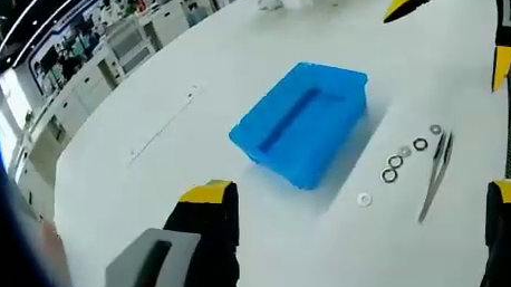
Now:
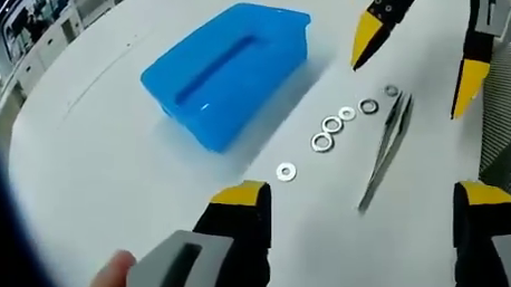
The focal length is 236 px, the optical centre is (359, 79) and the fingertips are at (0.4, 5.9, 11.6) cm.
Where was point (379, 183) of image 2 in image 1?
[430, 203]
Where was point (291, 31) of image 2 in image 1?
[352, 87]
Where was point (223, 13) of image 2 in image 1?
[289, 73]
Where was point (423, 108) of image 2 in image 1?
[461, 141]
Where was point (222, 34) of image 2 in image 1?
[291, 90]
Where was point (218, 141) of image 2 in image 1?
[308, 180]
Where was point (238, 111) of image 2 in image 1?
[323, 158]
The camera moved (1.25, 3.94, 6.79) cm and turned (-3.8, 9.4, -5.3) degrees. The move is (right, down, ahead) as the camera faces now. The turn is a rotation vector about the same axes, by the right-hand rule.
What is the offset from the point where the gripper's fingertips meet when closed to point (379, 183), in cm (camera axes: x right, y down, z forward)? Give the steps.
Match in image 1: (430, 203)
Lens distortion: too large to triangulate
Depth by eye ≈ 16.4 cm
Right of the camera ≈ 1.5 cm
Down from the camera ≈ 7.7 cm
From the fingertips = (right, down, depth) - fingertips = (1.5, 7.7, 16.4) - (0.4, 5.9, 11.6) = (1.1, 1.8, 4.8) cm
Would the fingertips close on that exact spot? no
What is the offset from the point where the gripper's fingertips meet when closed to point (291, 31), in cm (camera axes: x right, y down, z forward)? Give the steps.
Match in image 1: (352, 87)
Lens distortion: small
Corrected for the turn = (352, 87) rotated by (3.8, -9.4, 5.3) degrees = (313, 69)
Disparity in y = 69 - 31 = 38 px
Pixels from centre = 69 - 79 = -10 px
Depth = (focal length × move down - pixels from centre × move ahead) / disparity = (236 × 3.94 - (-10) × 6.79) / 38 = (929.84 - (-67.9)) / 38 = 997.74 / 38 = 26.3 cm
Right of the camera ≈ -7.9 cm
Down from the camera ≈ -5.6 cm
From the fingertips = (right, down, depth) - fingertips = (-7.9, -5.6, 26.3) - (0.4, 5.9, 11.6) = (-8.3, -11.5, 14.7) cm
Would the fingertips close on that exact spot? no
